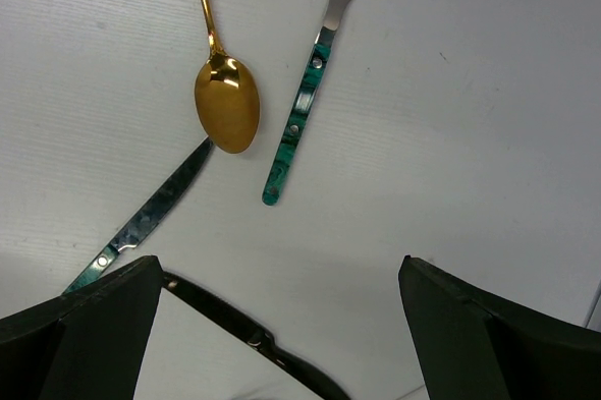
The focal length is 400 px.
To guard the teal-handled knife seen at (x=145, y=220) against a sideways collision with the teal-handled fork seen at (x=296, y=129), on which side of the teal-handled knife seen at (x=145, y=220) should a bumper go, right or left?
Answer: right
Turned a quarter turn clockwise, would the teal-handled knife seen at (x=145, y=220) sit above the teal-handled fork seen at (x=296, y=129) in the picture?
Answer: yes
